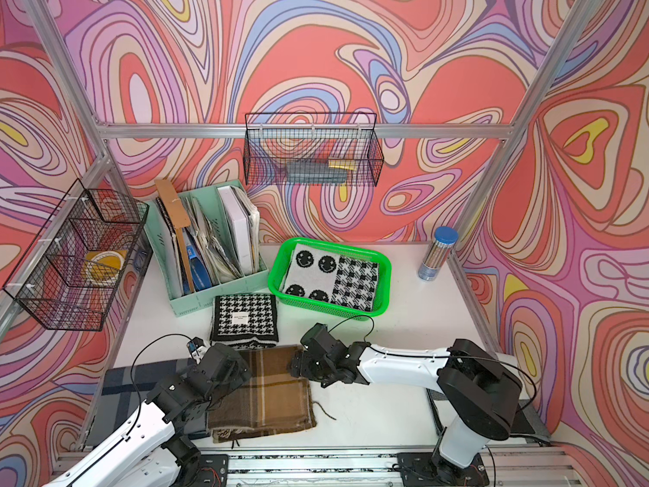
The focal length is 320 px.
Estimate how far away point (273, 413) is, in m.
0.812
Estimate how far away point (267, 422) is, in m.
0.792
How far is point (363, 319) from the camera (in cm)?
100.7
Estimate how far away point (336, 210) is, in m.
1.157
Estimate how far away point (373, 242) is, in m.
1.249
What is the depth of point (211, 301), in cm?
99.3
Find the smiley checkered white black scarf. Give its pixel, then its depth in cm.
(317, 274), 108.0 cm
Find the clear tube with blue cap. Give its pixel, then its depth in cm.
(445, 237), 98.1 cm
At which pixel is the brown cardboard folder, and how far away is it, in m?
(181, 221), 0.814 m
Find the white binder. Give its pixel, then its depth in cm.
(237, 210), 95.3 cm
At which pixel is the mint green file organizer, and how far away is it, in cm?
(207, 242), 92.8 cm
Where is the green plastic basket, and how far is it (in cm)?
(342, 279), 105.7 cm
